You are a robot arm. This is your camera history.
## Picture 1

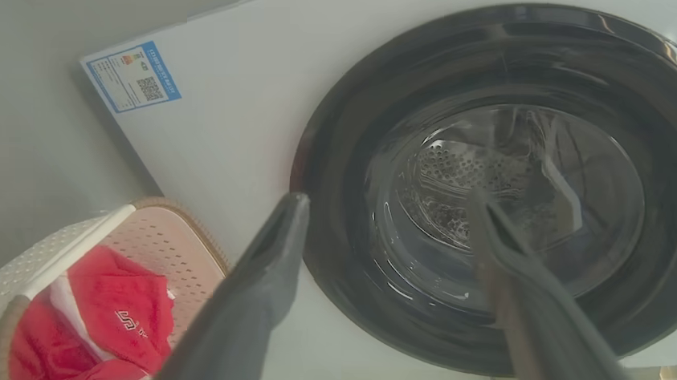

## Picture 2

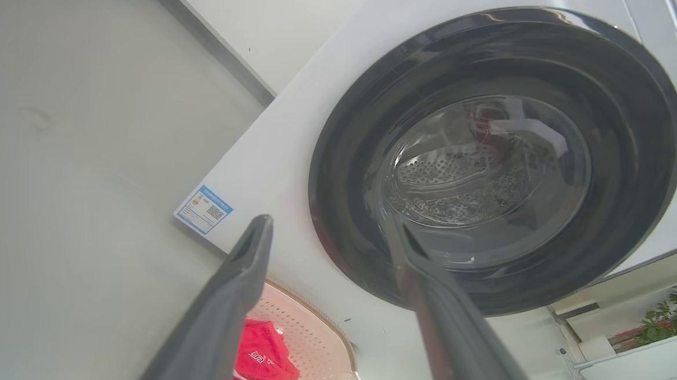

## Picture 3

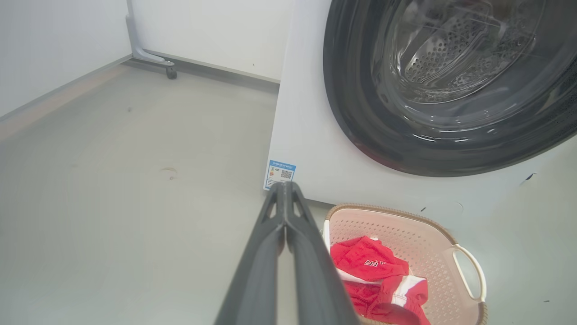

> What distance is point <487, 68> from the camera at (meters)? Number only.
0.358
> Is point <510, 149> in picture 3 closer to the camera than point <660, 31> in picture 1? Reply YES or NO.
NO
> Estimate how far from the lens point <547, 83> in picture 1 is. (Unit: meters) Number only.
0.324
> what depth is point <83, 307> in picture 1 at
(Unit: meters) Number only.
0.433
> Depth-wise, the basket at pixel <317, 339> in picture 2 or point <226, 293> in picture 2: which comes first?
point <226, 293> in picture 2
